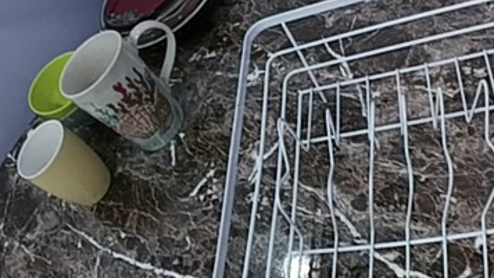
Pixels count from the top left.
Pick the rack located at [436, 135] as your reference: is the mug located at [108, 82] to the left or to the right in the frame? left
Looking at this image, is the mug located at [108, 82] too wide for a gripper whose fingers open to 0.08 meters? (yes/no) yes
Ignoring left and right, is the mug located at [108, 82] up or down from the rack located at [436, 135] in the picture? up
